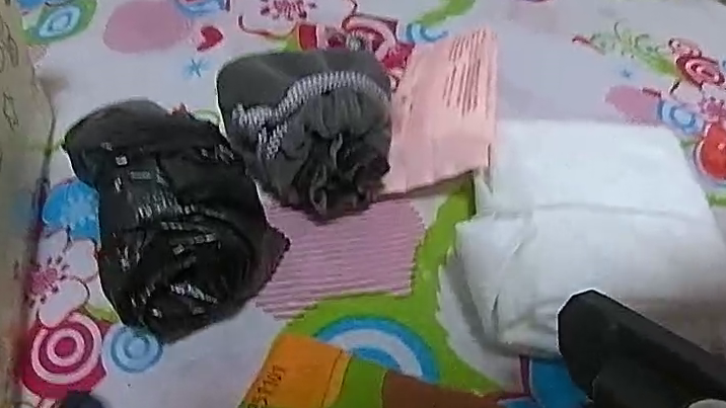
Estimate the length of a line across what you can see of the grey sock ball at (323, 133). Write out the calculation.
Real span ≈ 5.1 cm
Edge pixels: (229, 140), (392, 129)
Apparent span = √((392 - 229)² + (140 - 129)²) = 163 px
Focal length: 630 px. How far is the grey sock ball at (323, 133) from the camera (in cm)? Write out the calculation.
Depth = focal length × real span / apparent span = 630 × 5.1 / 163 = 19.7 cm
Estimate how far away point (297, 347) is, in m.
0.13
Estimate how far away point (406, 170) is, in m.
0.20
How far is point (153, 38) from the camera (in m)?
0.30
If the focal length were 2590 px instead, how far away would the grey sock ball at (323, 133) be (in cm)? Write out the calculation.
Depth = focal length × real span / apparent span = 2590 × 5.1 / 163 = 81.0 cm
